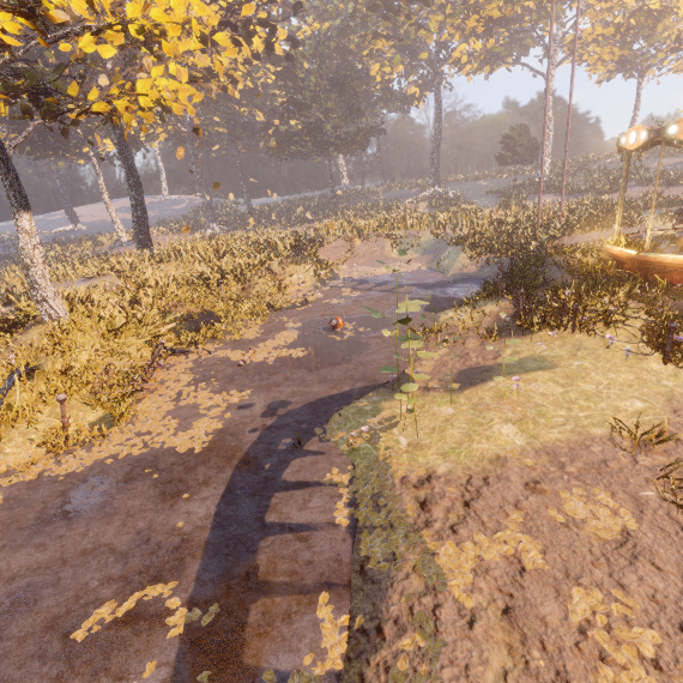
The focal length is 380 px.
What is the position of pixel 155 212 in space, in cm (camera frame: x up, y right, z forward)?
(2650, -3817, 8013)

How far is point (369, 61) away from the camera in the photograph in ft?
180

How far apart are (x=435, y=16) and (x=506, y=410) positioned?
4682 centimetres

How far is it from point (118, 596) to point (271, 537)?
195 cm

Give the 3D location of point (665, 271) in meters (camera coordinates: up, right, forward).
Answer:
(2.21, 10.18, 11.69)

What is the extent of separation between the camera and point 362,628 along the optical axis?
405cm

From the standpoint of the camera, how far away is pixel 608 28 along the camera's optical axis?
37.0m

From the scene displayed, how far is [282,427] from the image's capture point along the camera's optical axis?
26.9ft

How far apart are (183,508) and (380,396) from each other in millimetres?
4476

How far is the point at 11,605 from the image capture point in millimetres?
5016

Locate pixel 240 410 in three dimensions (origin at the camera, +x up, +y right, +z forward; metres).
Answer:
(-1.61, -2.37, 9.10)

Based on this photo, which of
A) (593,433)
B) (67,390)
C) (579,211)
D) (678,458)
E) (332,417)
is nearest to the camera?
(678,458)

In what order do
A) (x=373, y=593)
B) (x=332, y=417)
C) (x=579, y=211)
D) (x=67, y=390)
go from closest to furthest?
(x=373, y=593) < (x=332, y=417) < (x=67, y=390) < (x=579, y=211)

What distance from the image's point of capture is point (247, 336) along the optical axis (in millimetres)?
14279

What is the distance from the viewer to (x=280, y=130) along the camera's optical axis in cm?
4583

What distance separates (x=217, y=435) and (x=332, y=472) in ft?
9.61

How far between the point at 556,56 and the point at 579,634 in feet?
176

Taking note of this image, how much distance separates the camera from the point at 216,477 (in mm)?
6904

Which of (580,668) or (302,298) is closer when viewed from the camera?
(580,668)

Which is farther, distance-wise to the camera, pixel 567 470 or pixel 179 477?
pixel 179 477

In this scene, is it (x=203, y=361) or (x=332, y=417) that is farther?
(x=203, y=361)

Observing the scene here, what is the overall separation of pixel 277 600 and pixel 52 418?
7.37 metres

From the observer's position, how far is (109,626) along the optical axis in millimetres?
4593
